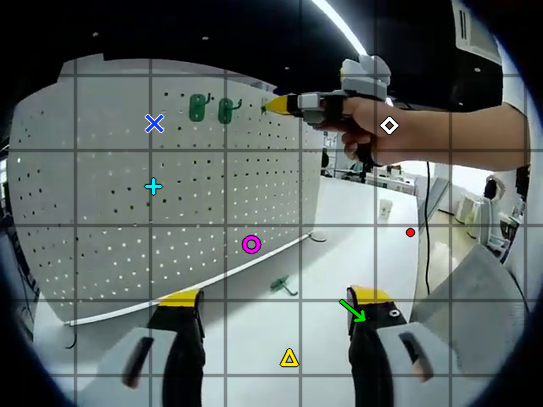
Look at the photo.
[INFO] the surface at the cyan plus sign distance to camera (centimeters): 20.7
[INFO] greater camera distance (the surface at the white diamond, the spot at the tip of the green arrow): surface at the white diamond
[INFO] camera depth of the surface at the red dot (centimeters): 59.1
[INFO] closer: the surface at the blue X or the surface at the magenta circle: surface at the blue X
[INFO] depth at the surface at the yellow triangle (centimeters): 18.1
